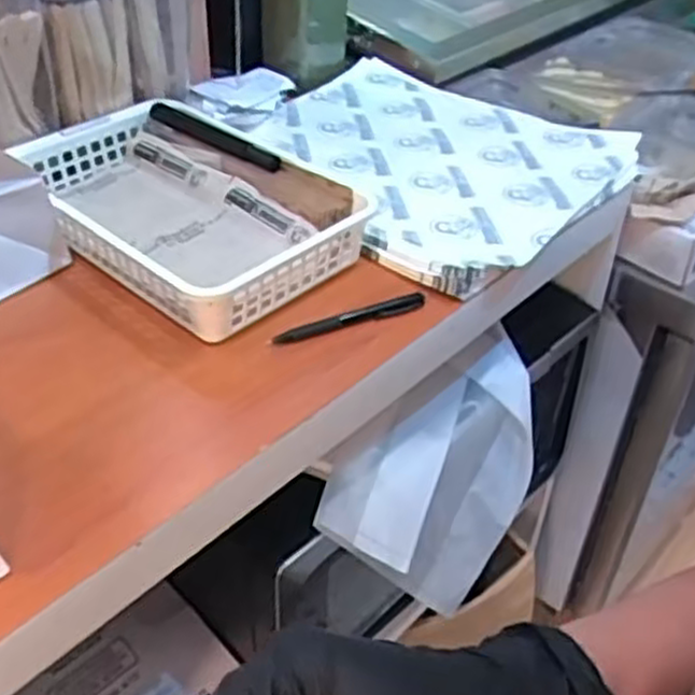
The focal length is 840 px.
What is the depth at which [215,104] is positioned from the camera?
0.92 m

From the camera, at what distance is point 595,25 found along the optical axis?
1.21m

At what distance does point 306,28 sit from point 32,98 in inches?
14.99

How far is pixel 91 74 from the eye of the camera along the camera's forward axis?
0.81m

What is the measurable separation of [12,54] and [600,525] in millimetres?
976

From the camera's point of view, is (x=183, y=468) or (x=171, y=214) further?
(x=171, y=214)

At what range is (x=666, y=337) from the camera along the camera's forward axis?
3.198 feet

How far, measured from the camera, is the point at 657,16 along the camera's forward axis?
1.29 m

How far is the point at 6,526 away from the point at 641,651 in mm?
363

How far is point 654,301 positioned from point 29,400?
29.13 inches

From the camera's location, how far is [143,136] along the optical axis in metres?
0.83

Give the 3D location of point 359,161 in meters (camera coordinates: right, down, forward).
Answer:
(0.013, -0.189, 0.851)

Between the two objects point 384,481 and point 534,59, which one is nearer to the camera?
point 384,481

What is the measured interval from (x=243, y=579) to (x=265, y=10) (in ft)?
2.12

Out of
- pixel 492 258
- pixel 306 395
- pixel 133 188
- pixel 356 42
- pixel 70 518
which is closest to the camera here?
pixel 70 518

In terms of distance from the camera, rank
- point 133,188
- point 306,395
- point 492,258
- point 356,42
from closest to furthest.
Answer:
point 306,395 < point 492,258 < point 133,188 < point 356,42

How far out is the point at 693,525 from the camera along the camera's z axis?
1.74 meters

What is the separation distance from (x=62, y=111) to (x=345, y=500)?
45.4 centimetres

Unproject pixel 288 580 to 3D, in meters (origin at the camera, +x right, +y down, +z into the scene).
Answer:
(-0.049, 0.193, 0.704)

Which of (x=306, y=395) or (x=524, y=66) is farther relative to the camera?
(x=524, y=66)

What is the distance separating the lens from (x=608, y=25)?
1227mm

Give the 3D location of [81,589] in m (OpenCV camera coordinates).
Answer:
(-0.152, 0.138, 0.486)

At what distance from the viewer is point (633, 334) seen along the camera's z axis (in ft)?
3.40
